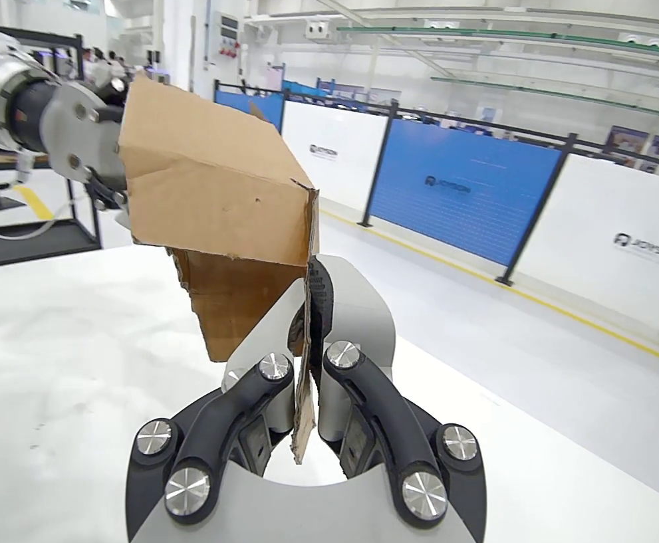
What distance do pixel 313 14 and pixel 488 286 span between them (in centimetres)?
482.0

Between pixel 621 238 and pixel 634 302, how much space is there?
493mm

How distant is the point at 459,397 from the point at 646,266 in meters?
2.707

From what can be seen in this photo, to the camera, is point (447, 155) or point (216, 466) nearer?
point (216, 466)

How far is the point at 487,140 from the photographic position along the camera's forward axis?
255.2cm

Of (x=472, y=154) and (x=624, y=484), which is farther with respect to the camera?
(x=472, y=154)

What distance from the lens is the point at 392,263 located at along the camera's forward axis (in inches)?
104.88

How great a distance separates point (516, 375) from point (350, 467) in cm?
190.9

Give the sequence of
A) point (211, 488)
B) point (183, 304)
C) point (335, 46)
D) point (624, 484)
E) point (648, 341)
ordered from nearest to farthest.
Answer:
point (211, 488), point (624, 484), point (183, 304), point (648, 341), point (335, 46)

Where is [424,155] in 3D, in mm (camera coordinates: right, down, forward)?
(855, -1054, 2891)

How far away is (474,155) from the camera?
2638mm

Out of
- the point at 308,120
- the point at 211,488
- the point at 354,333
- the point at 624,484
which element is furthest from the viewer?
the point at 308,120

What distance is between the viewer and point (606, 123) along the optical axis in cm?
367.3

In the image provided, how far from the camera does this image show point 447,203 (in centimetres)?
288.8

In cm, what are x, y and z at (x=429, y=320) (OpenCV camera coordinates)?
(61.1, 31.1, 198.0)

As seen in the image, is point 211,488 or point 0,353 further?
point 0,353

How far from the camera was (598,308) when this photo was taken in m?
2.375

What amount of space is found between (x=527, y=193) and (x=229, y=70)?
3.218 metres

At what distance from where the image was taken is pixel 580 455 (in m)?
0.355

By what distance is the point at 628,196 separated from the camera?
209.0 centimetres

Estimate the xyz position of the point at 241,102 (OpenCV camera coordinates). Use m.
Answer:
(-0.960, -1.819, 3.417)

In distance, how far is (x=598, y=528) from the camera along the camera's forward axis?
280mm

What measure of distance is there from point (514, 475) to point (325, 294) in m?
0.354
